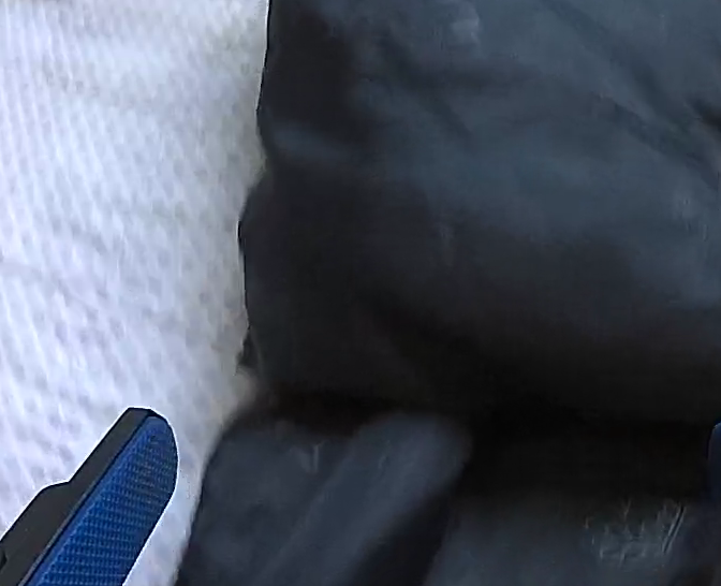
- Which one is more distant from the lens: the point at <147, 215> or the point at <307, 133>?
[1] the point at <307, 133>
[2] the point at <147, 215>
- [2] the point at <147, 215>
- How far is the point at <216, 195> from where the picture was taken?
[1] 376 mm
[2] 203 mm
- [2] 203 mm
- How far is the point at <573, 367> from me, looking through this camera?
[1] 138 mm
[2] 218 mm
- [1] 138 mm
- How far away from the viewer does the point at <578, 193> sit?
[1] 30 mm
[2] 65 mm
[3] 310 mm
[4] 142 mm
- [4] 142 mm
- Give me the direct distance from the point at <503, 379> to the point at <307, 133>.
[1] 115 mm
[2] 71 mm
- [2] 71 mm
- Estimate the camera's range to the point at <538, 217>.
[1] 32 mm
[2] 67 mm
[3] 16 mm
[4] 137 mm
- [4] 137 mm
